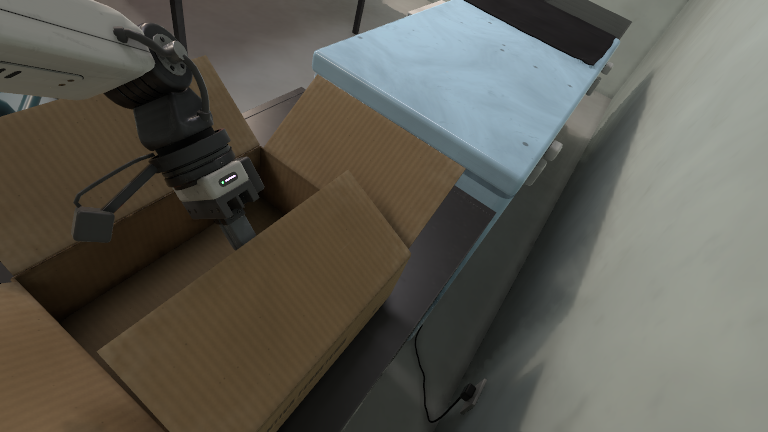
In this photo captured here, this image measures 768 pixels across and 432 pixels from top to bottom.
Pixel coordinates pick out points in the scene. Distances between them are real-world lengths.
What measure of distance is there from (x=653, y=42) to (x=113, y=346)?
12.504ft

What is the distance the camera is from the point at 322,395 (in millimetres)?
467

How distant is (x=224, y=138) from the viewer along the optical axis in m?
0.350

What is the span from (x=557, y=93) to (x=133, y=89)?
3.565 feet

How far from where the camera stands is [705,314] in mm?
406

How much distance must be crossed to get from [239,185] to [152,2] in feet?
9.387

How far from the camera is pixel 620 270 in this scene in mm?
695

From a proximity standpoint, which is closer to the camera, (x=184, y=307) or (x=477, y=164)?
(x=184, y=307)

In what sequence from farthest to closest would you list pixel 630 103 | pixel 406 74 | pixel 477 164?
1. pixel 630 103
2. pixel 406 74
3. pixel 477 164

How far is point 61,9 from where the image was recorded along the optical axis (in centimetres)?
23.3

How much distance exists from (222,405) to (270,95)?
2.099 meters

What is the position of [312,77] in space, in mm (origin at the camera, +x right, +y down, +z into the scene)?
(-436, -844, 2417)

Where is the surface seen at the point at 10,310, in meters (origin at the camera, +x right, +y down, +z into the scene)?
(-0.316, 0.080, 0.335)

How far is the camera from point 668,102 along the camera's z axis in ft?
4.026

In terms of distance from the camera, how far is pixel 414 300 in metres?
0.585

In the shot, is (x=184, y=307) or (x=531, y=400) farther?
(x=531, y=400)

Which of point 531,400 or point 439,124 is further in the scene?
point 439,124

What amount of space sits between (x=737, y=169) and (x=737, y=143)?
84 millimetres

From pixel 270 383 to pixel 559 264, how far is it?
3.324 feet

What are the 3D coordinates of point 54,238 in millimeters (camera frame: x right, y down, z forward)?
(-322, 22, 388)

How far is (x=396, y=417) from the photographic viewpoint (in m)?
1.259

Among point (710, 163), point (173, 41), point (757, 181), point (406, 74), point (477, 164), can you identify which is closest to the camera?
point (173, 41)

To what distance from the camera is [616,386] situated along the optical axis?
1.543 feet
